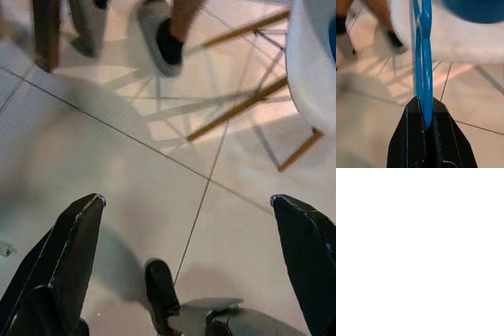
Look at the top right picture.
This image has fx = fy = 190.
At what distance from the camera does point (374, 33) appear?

39.2 inches

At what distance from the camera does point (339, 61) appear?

37.1 inches

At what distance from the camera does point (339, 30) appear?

31.5 inches

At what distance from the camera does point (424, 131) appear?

3.2 inches

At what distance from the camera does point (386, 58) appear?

36.7 inches

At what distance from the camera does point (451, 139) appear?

2.9 inches

